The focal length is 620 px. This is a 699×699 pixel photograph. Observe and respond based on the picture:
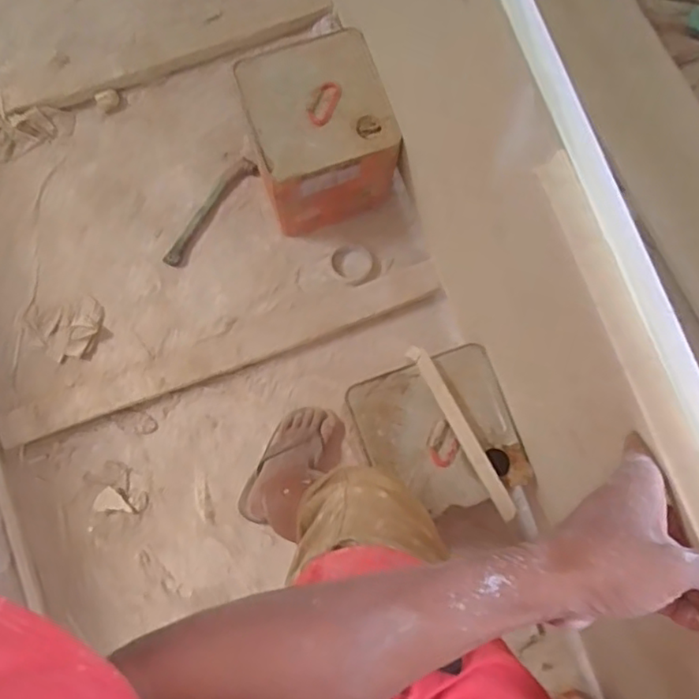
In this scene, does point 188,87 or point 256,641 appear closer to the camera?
point 256,641

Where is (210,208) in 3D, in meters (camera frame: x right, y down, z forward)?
(-0.282, -0.285, 1.254)

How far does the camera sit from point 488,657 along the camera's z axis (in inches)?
15.24

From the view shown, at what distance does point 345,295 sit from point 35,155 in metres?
0.690

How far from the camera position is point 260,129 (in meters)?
1.031

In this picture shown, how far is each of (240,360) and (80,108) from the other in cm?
64.1

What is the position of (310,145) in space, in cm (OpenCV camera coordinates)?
(-6.5, -33.9, 102.9)

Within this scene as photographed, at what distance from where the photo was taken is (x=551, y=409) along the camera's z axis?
116.1 cm

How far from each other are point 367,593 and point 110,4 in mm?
1466

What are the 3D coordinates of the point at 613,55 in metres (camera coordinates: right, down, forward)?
(0.534, -0.595, 1.253)

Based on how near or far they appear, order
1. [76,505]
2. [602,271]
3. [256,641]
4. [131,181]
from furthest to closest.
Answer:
1. [131,181]
2. [76,505]
3. [602,271]
4. [256,641]

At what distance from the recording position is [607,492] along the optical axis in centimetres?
34.5

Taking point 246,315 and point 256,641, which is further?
point 246,315

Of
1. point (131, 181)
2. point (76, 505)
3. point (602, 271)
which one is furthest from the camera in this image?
point (131, 181)

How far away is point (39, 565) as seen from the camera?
1.133m

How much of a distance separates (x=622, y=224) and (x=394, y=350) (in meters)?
0.839

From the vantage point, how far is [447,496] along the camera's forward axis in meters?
0.926

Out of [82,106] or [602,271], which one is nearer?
[602,271]

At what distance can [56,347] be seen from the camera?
1.177 meters

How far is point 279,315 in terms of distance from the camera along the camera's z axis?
47.75 inches

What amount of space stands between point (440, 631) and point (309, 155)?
33.96 inches

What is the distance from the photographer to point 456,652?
315 millimetres

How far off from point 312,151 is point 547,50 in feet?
2.230
